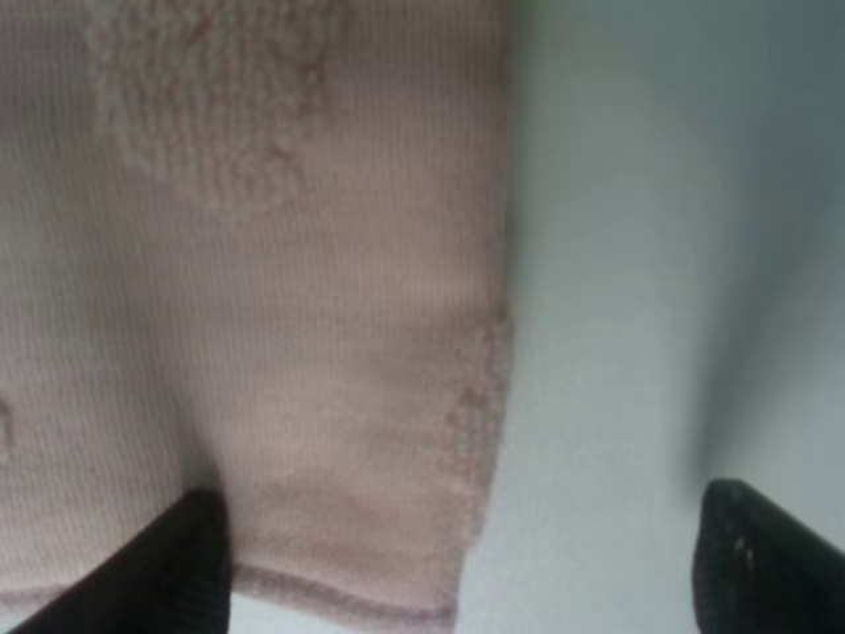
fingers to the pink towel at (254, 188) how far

5.8cm.

